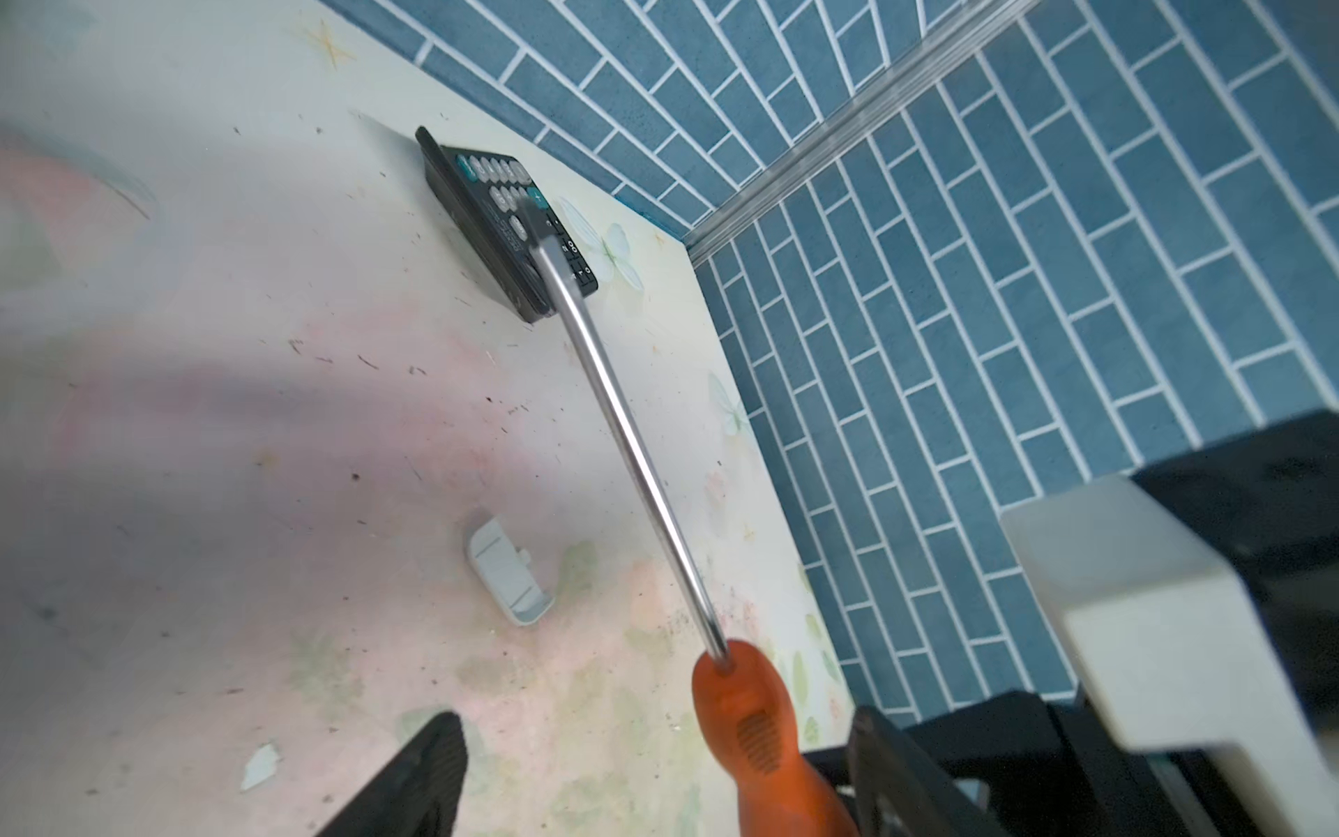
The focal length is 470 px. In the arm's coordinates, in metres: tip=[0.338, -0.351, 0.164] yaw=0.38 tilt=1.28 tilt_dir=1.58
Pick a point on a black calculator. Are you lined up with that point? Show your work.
Black calculator: pixel (481, 181)
Going straight down, the gripper lands at: (325, 780)
Gap right in the image ≈ -0.036 m (measured in the arm's xy plane; from this camera angle, the point appears right of the landing spot)
Gap up in the image ≈ 0.326 m
Image right, in the arm's axes = (cos(yaw), sin(yaw)) = (cos(0.38), sin(0.38)) = (0.929, 0.371)
Image up, in the arm's axes = (-sin(yaw), cos(yaw)) = (-0.371, 0.929)
Move = gap right × image right + gap up × image up = -0.036 × (0.929, 0.371) + 0.326 × (-0.371, 0.929) = (-0.154, 0.289) m
New position = tip + move = (0.338, -0.351) + (-0.154, 0.289) = (0.184, -0.062) m
Distance to move = √((-0.154)² + 0.289²) = 0.327 m
Lined up (within 0.02 m)? 0.327 ≥ 0.02, so no
